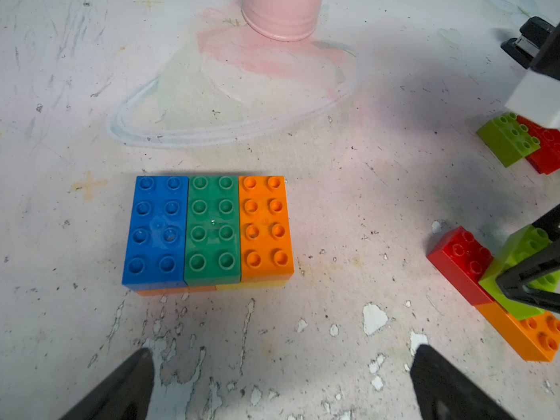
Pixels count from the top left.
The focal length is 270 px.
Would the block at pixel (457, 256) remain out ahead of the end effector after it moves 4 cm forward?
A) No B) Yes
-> B)
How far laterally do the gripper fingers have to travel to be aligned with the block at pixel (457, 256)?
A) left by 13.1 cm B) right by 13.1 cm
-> B)
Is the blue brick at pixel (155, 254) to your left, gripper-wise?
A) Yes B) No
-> A)
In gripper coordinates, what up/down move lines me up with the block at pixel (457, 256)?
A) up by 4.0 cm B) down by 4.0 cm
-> B)
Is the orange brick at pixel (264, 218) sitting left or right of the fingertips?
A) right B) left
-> B)
